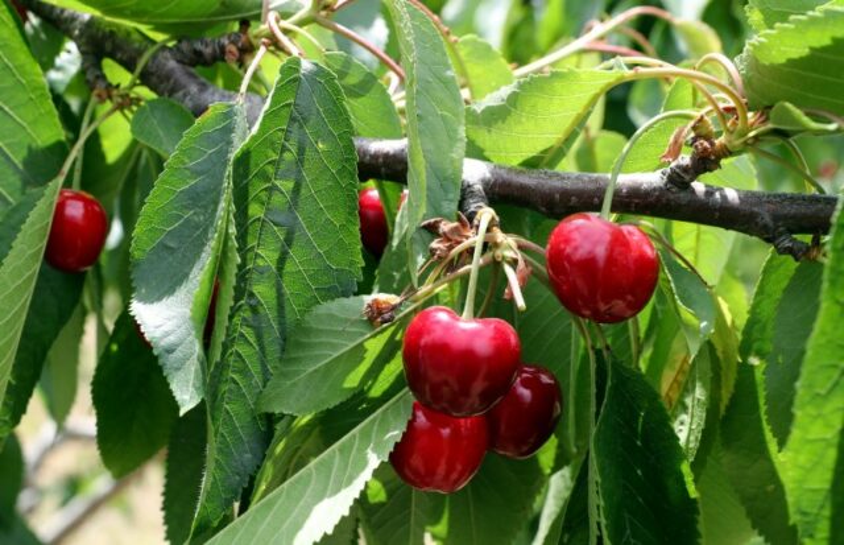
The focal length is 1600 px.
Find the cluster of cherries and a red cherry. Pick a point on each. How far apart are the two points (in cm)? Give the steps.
Cluster of cherries: at (488, 352), depth ~ 32.8 cm
Red cherry: at (459, 360), depth ~ 32.5 cm
Difference in the image plane ~ 0.6 cm
Depth difference = 32.8 - 32.5 = 0.3 cm
Straight-line distance = sqrt(difference in the image plane**2 + depth difference**2) = sqrt(0.6**2 + 0.3**2) = 0.7 cm
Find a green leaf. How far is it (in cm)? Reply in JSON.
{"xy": [281, 260], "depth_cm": 33.9}
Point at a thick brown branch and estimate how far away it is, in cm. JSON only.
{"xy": [629, 198], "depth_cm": 36.8}
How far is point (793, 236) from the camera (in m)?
0.36
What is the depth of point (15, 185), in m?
0.40
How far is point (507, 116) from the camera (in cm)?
37.7
